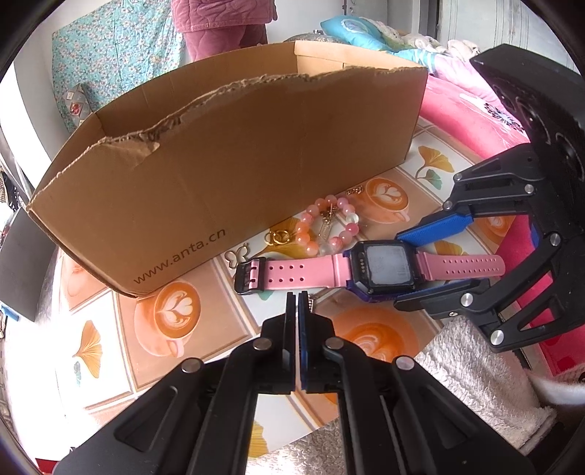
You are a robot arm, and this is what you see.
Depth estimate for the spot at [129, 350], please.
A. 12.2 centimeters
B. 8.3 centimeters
A
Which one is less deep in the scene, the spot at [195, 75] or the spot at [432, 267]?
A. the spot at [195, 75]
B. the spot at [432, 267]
B
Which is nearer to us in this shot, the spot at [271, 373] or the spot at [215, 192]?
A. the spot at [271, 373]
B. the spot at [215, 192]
A
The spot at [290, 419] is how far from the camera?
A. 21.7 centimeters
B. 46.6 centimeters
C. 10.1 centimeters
C
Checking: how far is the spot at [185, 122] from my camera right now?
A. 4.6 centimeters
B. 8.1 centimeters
B
